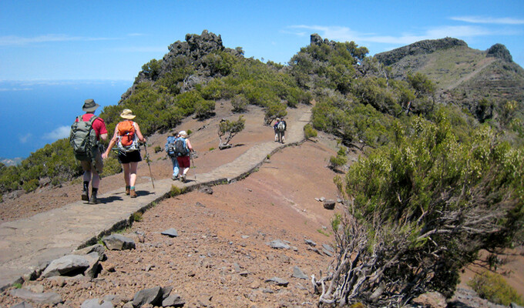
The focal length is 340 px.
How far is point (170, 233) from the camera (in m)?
5.553
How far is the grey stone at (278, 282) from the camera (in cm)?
499.6
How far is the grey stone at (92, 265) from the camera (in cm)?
381.4
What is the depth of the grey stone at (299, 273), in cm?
566.8
